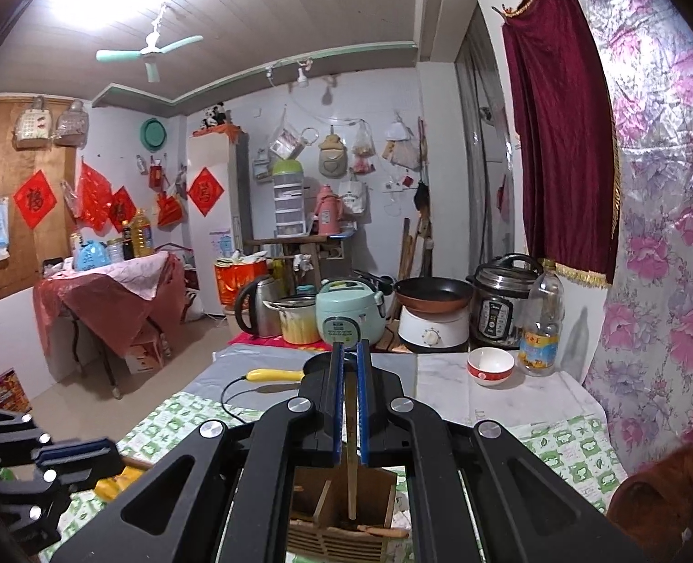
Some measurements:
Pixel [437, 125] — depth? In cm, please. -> Approximately 185.4 cm
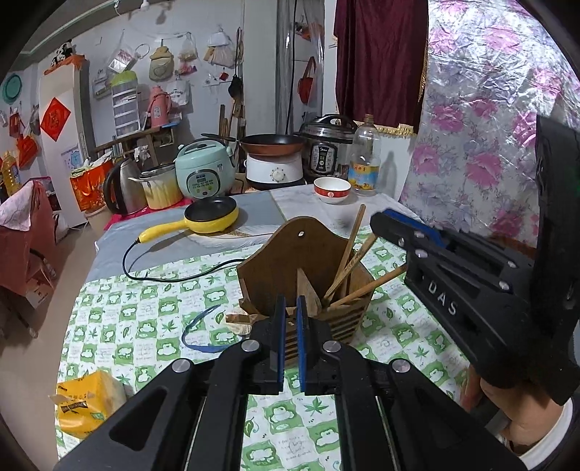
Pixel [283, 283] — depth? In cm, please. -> Approximately 26.3 cm
